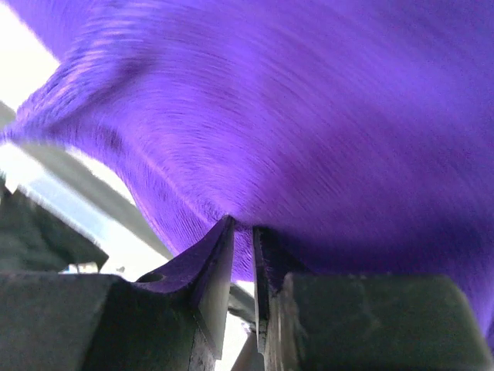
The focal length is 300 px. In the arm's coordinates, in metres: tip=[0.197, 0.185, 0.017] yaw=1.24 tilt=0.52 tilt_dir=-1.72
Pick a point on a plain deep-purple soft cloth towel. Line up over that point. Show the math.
Plain deep-purple soft cloth towel: pixel (328, 123)
Where the gripper would land: (242, 221)
Gap right in the image: about 0.026 m
Gap up in the image: about 0.071 m
Image right, in the arm's axes = (cos(yaw), sin(yaw)) = (cos(1.24), sin(1.24)) = (0.325, 0.946)
Image up, in the arm's axes = (-sin(yaw), cos(yaw)) = (-0.946, 0.325)
Move = gap right * image right + gap up * image up = 0.026 * (0.325, 0.946) + 0.071 * (-0.946, 0.325) = (-0.059, 0.048) m
Goal = tip + move = (0.197, 0.185) + (-0.059, 0.048) = (0.138, 0.233) m
Length of the move = sqrt((-0.059)^2 + 0.048^2) = 0.076 m
Already lined up (within 0.02 m)? 0.076 >= 0.02, so no
